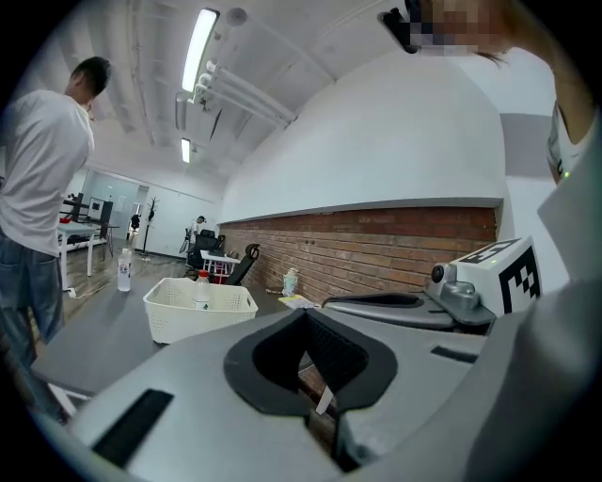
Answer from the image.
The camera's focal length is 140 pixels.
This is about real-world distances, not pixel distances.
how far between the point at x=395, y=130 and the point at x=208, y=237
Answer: 3.72 metres
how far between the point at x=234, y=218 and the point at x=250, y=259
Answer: 1.51 metres
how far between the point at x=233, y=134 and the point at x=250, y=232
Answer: 2.22 metres
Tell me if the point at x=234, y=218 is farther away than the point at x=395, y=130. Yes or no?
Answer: yes
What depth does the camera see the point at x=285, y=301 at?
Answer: 0.90 metres
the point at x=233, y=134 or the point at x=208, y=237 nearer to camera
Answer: the point at x=233, y=134
